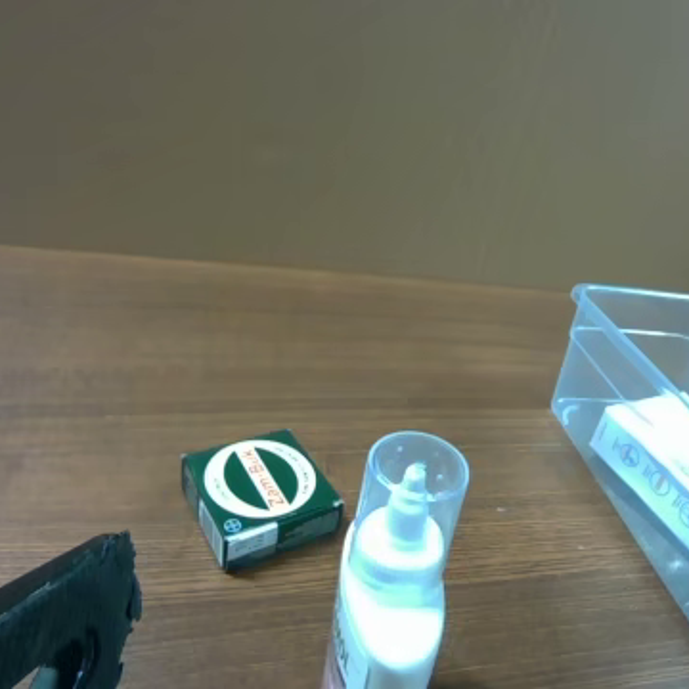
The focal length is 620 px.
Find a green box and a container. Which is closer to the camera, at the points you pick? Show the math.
Green box: pixel (266, 504), depth ≈ 30.8 cm
Container: pixel (661, 343), depth ≈ 48.7 cm
Compare the depths: 30.8 < 48.7
Closer: green box
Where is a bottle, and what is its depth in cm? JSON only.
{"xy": [414, 485], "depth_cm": 17.6}
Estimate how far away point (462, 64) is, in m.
0.547
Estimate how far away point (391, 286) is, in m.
0.623
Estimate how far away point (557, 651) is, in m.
0.297
